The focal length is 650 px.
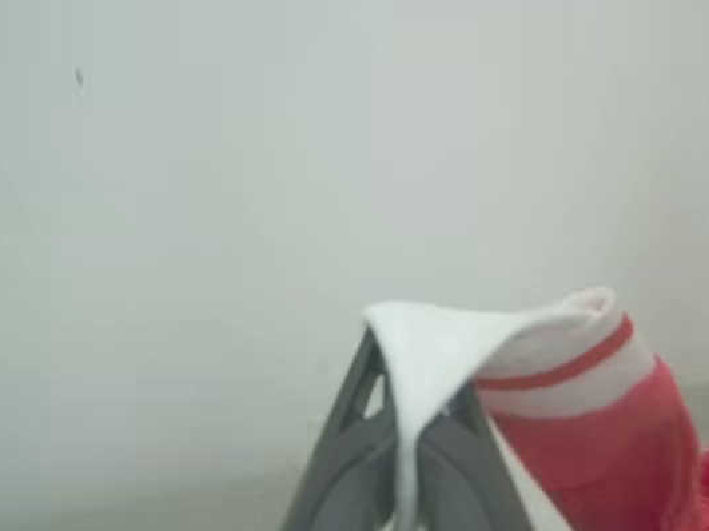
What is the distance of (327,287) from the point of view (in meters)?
0.589

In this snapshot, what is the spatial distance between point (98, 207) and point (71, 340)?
108 millimetres

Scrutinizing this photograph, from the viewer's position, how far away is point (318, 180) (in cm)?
56.3

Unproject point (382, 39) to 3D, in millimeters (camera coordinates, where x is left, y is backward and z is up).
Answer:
(-25, -554, 187)

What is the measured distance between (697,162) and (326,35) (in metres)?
0.449

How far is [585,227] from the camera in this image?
0.681 metres

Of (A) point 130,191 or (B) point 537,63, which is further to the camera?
(B) point 537,63

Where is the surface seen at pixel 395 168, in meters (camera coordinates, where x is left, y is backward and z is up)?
(-0.039, -0.586, 0.086)

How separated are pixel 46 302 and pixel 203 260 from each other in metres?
0.121

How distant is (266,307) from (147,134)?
0.559 feet

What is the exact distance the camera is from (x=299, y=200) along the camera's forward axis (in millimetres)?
561

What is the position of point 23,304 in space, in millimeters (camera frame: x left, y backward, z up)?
(247, -499, -30)

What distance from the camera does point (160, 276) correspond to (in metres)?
0.533

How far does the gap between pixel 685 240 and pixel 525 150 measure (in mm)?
260

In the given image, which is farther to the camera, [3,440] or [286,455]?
[286,455]

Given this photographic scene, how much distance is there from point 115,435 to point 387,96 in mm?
369

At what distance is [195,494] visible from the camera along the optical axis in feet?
1.921

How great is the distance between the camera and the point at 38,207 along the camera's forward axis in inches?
19.22

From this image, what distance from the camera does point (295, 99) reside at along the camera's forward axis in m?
0.540

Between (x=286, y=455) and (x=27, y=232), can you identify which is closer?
(x=27, y=232)

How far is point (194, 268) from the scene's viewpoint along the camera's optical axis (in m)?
0.542
